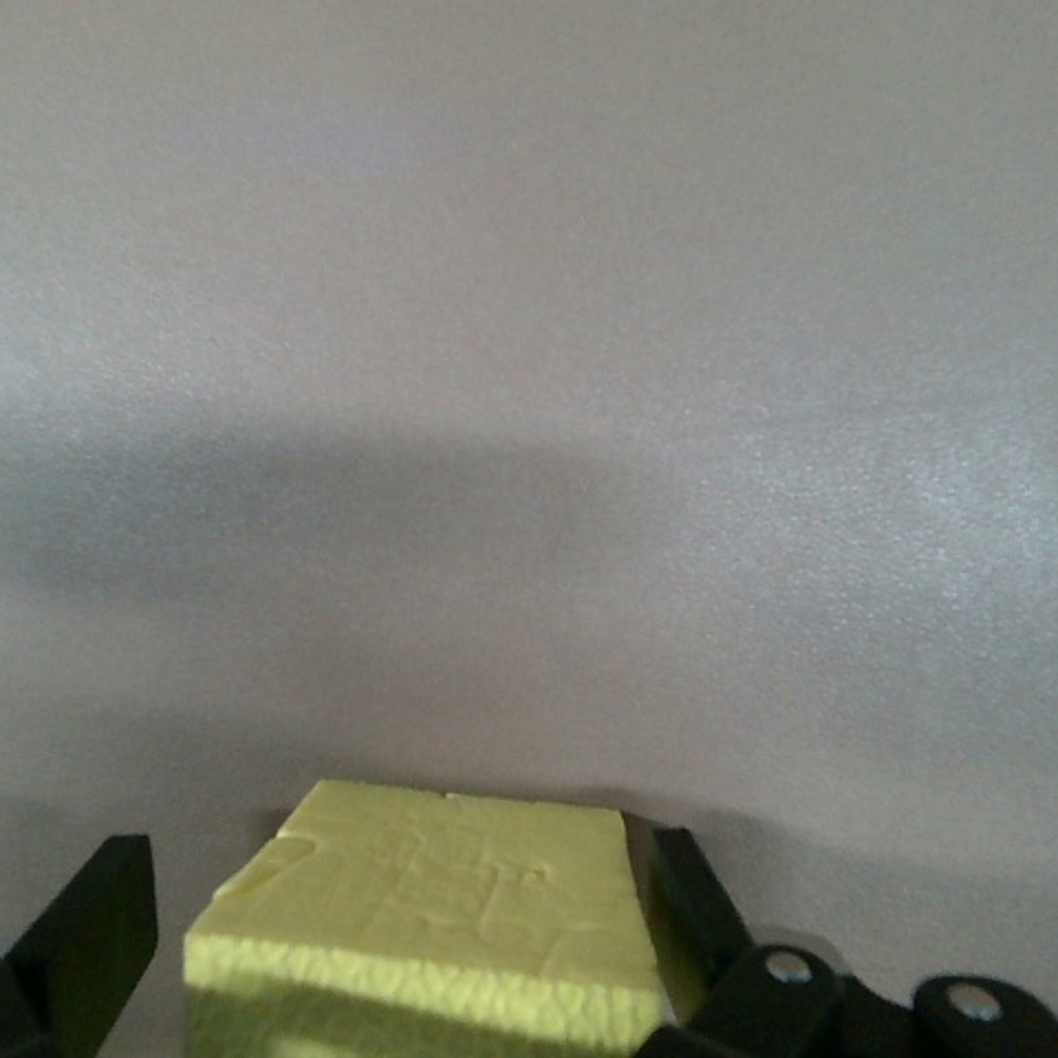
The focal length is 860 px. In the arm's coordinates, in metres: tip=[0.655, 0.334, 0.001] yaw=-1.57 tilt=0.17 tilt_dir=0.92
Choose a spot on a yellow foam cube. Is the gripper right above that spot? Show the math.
Yellow foam cube: pixel (413, 924)
Spot straight below the gripper: (403, 842)
Offset right in the image ≈ 0.010 m
Offset up in the image ≈ 0.008 m (measured parallel to the ground, though from here the point appears below the landing spot)
Image right, in the arm's axes = (cos(yaw), sin(yaw)) = (cos(-1.57), sin(-1.57)) = (0.001, -1.000)
Image up, in the arm's axes = (-sin(yaw), cos(yaw)) = (1.000, 0.001)
Move = offset right * image right + offset up * image up = 0.010 * (0.001, -1.000) + 0.008 * (1.000, 0.001) = (0.008, -0.010) m
Goal = tip + move = (0.655, 0.334) + (0.008, -0.010) = (0.663, 0.324) m
Distance to move = sqrt(0.008^2 + (-0.010)^2) = 0.013 m
Lined up (within 0.02 m)? 0.013 < 0.02, so yes
